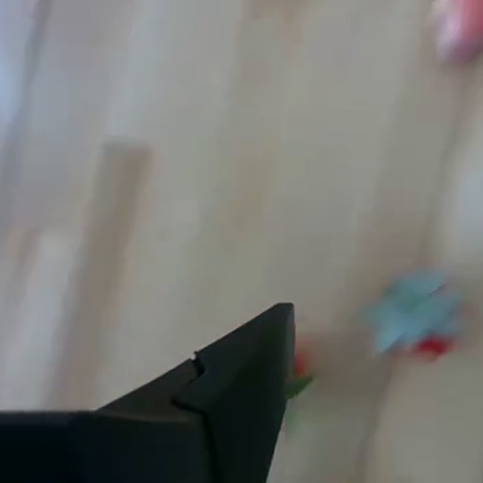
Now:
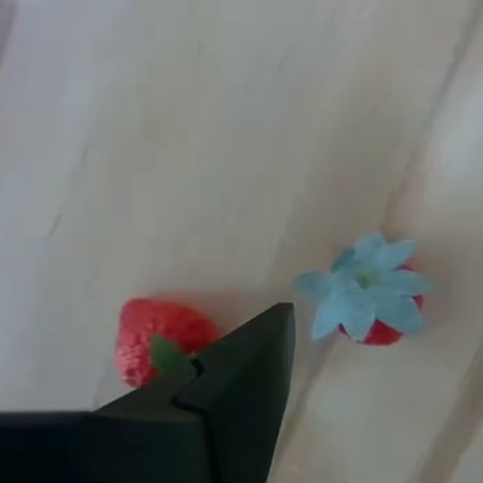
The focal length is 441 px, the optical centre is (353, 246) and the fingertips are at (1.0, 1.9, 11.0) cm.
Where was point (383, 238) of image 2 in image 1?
[418, 274]
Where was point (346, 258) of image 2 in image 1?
[393, 293]
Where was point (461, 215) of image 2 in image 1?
[477, 248]
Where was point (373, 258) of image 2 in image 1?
[413, 290]
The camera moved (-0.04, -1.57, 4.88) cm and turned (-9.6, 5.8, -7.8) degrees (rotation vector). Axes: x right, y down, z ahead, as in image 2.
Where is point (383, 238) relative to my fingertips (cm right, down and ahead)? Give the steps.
Same point in image 1: (418, 274)
Lens distortion: small
Without the rotation = (418, 274) rotated by (9.6, -5.8, 7.8) degrees = (374, 206)
Parallax in y = 206 − 238 = -32 px
Pixels from centre = 206 − 246 = -40 px
Depth = (focal length × move down − pixels from centre × move ahead) / parallax = (441 × (-1.57) − (-40) × 4.88) / (-32) = (-692.37 − (-195.2)) / (-32) = -497.17 / (-32) = 15.5 cm
Right of the camera = (x − centre x) × depth / focal length = (383 − 353) × 15.5 / 441 = 1.1 cm
Down from the camera = (y − centre y) × depth / focal length = (238 − 246) × 15.5 / 441 = -0.3 cm
From the fingertips = (right, down, depth) − fingertips = (1.1, -0.3, 15.5) − (1.0, 1.9, 11.0) = (0.1, -2.2, 4.5) cm
Between the fingers? no
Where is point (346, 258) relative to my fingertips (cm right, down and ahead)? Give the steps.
Same point in image 1: (393, 293)
Lens distortion: small
Without the rotation = (393, 293) rotated by (9.6, -5.8, 7.8) degrees = (347, 221)
Parallax in y = 221 − 258 = -37 px
Pixels from centre = 221 − 246 = -25 px
Depth = (focal length × move down − pixels from centre × move ahead) / parallax = (441 × (-1.57) − (-25) × 4.88) / (-37) = (-692.37 − (-122)) / (-37) = -570.37 / (-37) = 15.4 cm
Right of the camera = (x − centre x) × depth / focal length = (346 − 353) × 15.4 / 441 = -0.2 cm
Down from the camera = (y − centre y) × depth / focal length = (258 − 246) × 15.4 / 441 = 0.4 cm
From the fingertips = (right, down, depth) − fingertips = (-0.2, 0.4, 15.4) − (1.0, 1.9, 11.0) = (-1.2, -1.5, 4.4) cm
Between the fingers? no
